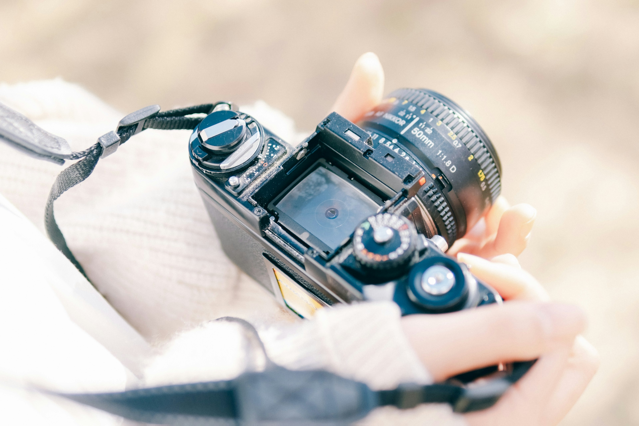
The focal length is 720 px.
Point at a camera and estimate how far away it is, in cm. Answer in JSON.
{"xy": [352, 204], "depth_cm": 28.7}
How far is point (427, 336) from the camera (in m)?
0.225
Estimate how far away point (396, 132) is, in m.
0.306
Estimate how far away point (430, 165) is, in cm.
30.0
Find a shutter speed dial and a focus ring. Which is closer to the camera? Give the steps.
Shutter speed dial: at (384, 243), depth ≈ 25.5 cm
Focus ring: at (461, 133), depth ≈ 30.9 cm
Comparison: 25.5 < 30.9
Closer to the camera: shutter speed dial
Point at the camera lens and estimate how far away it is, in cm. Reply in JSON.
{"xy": [440, 155], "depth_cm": 30.2}
